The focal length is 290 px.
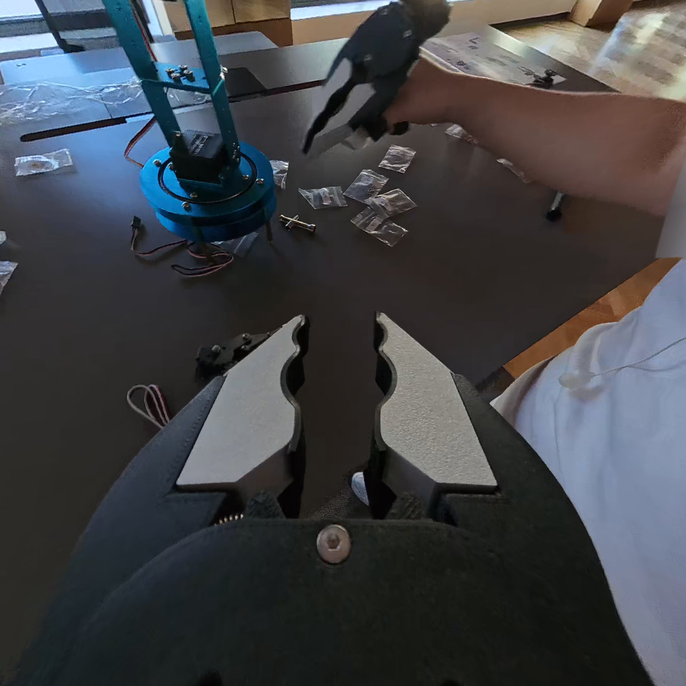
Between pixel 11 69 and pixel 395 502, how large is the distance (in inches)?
86.57

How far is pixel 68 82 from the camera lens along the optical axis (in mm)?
459

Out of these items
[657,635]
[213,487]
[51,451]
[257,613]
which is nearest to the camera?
[257,613]

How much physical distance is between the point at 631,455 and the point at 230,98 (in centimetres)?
69.0

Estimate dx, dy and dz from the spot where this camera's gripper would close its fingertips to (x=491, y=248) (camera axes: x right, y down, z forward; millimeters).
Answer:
(189, -106, 212)

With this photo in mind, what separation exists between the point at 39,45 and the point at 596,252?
140.82 inches

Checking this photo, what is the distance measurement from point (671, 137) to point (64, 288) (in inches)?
23.18

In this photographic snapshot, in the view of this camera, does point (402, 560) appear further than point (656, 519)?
No

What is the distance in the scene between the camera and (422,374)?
9.4 cm

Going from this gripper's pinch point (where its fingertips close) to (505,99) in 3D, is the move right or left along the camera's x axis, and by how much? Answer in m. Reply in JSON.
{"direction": "right", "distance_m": 0.175}

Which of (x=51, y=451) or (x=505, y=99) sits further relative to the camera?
(x=505, y=99)

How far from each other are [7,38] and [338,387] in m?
3.706

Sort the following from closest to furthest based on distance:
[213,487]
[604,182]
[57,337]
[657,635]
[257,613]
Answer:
[257,613]
[213,487]
[657,635]
[57,337]
[604,182]

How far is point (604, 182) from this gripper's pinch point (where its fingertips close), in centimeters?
34.5

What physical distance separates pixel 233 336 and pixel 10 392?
7.08 inches

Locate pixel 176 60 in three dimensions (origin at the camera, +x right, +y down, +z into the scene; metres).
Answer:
(-0.797, -1.353, 1.377)

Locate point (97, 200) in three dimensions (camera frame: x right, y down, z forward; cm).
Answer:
(-29.8, -17.3, 35.0)

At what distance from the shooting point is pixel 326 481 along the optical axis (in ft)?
0.741

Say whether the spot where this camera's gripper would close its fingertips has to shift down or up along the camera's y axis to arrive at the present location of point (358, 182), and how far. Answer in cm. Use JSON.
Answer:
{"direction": "up", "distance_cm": 21.3}

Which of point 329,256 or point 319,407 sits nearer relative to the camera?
point 319,407

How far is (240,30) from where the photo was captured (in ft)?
7.342

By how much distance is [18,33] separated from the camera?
81.77 inches

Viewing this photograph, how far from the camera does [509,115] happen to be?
31.2cm

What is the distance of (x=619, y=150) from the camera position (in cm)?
27.9

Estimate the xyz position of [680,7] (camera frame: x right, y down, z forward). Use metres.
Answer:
(5.807, -5.764, 4.947)

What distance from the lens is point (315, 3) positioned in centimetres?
284.4

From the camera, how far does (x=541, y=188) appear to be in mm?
434
